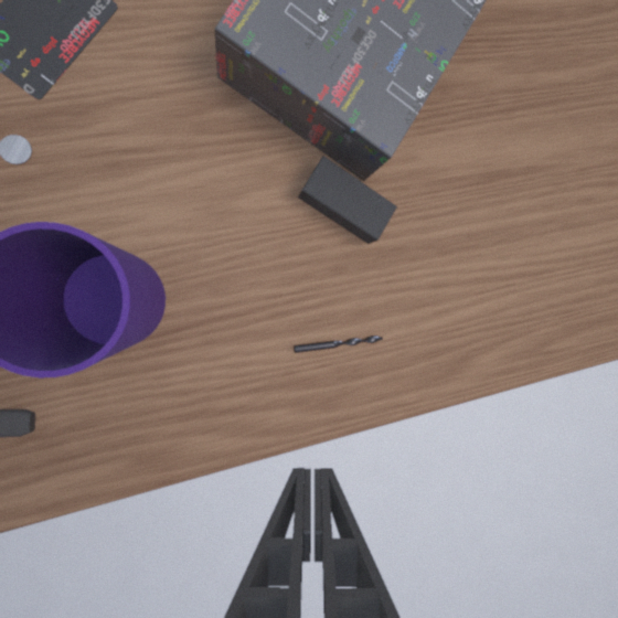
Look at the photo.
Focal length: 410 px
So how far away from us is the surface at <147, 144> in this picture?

About 28.7 centimeters from the camera.

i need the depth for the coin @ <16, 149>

I'd say 27.0 centimeters.

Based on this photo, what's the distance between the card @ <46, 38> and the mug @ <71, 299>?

That's roughly 17.5 centimeters.

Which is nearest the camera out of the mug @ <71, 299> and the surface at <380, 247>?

The mug @ <71, 299> sits closer.

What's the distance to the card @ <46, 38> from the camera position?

It's 27.3 centimeters away.

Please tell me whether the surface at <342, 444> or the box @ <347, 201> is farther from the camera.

That would be the surface at <342, 444>.

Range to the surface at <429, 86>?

Maybe 26.7 centimeters.

